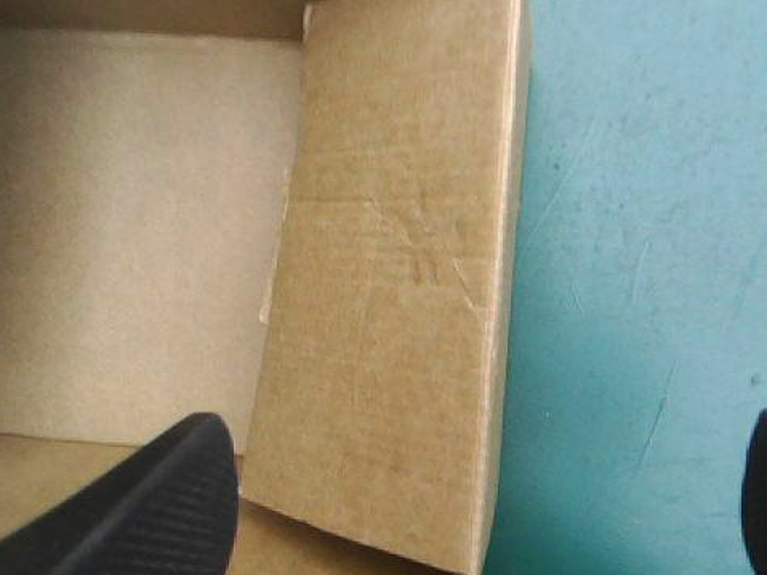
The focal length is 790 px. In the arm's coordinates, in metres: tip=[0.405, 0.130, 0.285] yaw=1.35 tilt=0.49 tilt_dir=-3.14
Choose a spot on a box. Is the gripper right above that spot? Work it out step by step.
Box: pixel (244, 128)
Going straight down, the gripper lands at: (532, 395)
Error right in the picture ≈ -0.124 m
Error up in the picture ≈ 0.109 m
Picture right, in the arm's axes = (cos(yaw), sin(yaw)) = (cos(1.35), sin(1.35)) = (0.219, 0.976)
Picture up, in the arm's axes = (-sin(yaw), cos(yaw)) = (-0.976, 0.219)
Move = error right × picture right + error up × picture up = -0.124 × (0.219, 0.976) + 0.109 × (-0.976, 0.219) = (-0.134, -0.097) m
Target = tip + move = (0.405, 0.130) + (-0.134, -0.097) = (0.271, 0.033) m
Length of the move = √((-0.134)² + (-0.097)²) = 0.165 m
Lined up (within 0.02 m)? 0.165 ≥ 0.02, so no
